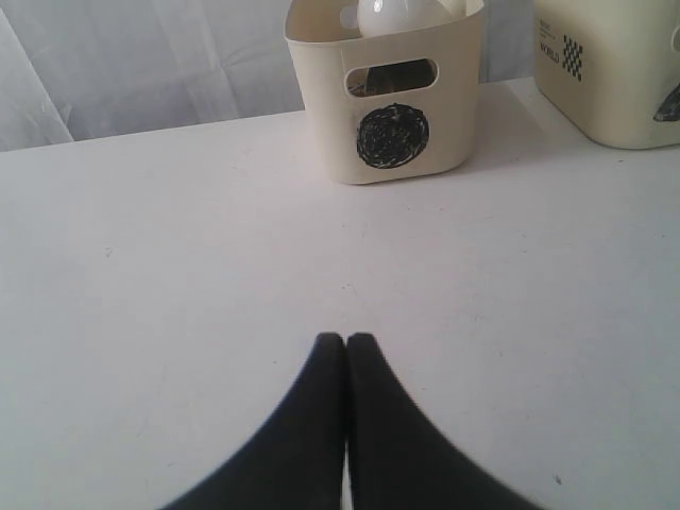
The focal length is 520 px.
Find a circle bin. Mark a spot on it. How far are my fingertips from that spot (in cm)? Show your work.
Where the fingertips would meet: pixel (346, 370), depth ≈ 12.0 cm
Circle bin: pixel (390, 100), depth ≈ 45.0 cm
Ahead = object depth − fingertip depth = 45.0 − 12.0 = 33.0 cm
Right of the fingertips ≈ 4.3 cm
Down from the fingertips ≈ -14.5 cm
Distance = √(ahead² + right² + down²) = √(33.0² + 4.3² + (-14.5)²) = 36.3 cm
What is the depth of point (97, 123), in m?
0.79
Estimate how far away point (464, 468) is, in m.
0.07
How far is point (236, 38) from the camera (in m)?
0.72
